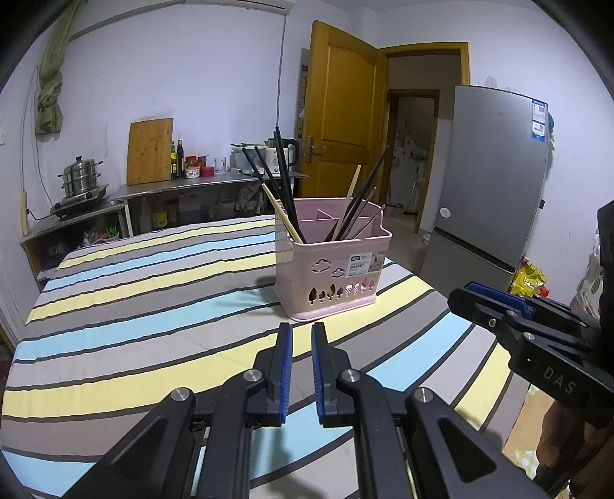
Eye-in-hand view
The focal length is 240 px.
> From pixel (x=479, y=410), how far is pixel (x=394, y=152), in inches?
150.7 in
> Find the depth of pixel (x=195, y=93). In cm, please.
116.8 cm
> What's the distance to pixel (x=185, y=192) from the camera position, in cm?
138.0 cm
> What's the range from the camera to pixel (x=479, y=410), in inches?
6.9 in
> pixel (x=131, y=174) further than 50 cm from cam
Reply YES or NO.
YES
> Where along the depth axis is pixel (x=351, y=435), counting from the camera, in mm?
170 mm
